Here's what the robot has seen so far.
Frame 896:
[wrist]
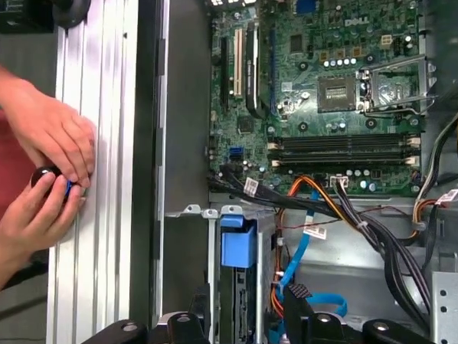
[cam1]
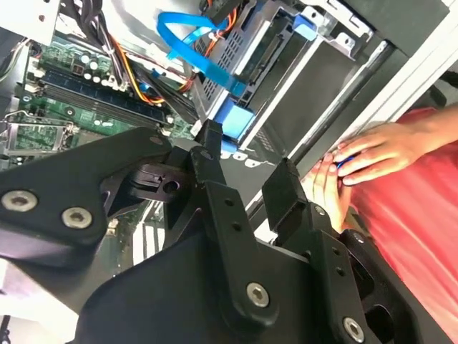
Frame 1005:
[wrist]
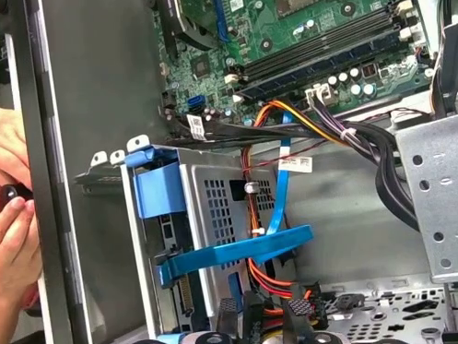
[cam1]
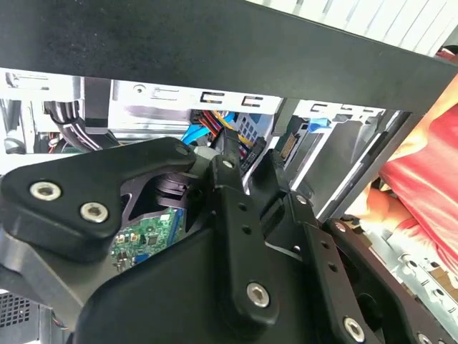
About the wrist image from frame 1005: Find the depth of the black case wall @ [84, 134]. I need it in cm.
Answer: 26.4 centimeters
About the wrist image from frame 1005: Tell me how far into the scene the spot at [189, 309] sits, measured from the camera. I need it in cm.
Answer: 20.7 centimeters
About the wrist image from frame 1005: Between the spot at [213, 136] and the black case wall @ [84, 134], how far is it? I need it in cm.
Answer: 9.4 centimeters
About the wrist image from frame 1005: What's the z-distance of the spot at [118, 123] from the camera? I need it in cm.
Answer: 30.9 centimeters
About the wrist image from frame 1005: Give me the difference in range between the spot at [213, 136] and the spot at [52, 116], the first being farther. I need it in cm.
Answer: 4.0 centimeters
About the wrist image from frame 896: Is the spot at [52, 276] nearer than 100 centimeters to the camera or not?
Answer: Yes
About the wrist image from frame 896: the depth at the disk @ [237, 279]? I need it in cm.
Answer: 23.9 centimeters
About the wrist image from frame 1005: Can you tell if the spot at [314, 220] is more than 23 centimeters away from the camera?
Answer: Yes
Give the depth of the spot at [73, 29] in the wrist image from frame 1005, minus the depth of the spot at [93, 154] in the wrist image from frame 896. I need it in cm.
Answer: -19.6 centimeters
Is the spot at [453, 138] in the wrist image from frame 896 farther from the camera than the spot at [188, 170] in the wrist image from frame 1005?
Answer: Yes
